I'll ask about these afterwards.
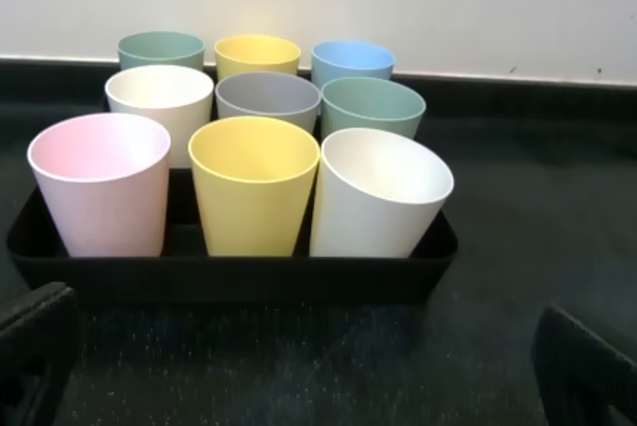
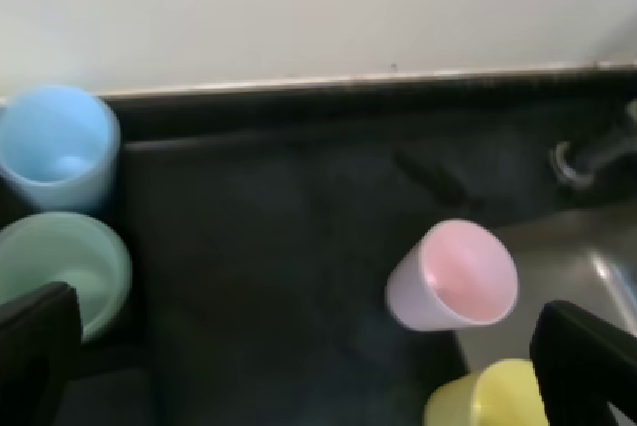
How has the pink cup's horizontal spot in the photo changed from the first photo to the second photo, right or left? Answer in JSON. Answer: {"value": "right"}
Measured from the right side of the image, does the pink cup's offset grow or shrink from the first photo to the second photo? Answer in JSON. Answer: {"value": "shrink"}
